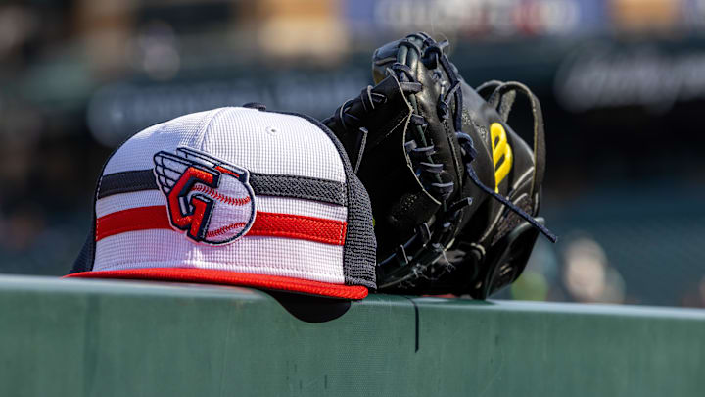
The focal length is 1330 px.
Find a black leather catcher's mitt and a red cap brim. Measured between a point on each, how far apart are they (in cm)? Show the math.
Black leather catcher's mitt: pixel (443, 173), depth: about 97.9 cm
Red cap brim: pixel (232, 279), depth: about 77.2 cm
Gap in the image plane: about 15.1 cm
Depth gap = 97.9 - 77.2 = 20.7 cm
Straight-line distance = sqrt(gap in the image plane^2 + depth gap^2) = sqrt(15.1^2 + 20.7^2) = 25.6 cm
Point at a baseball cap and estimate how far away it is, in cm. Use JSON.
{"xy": [234, 207], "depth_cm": 78.9}
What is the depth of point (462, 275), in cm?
107.8
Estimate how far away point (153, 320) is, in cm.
70.9
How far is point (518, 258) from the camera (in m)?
1.14
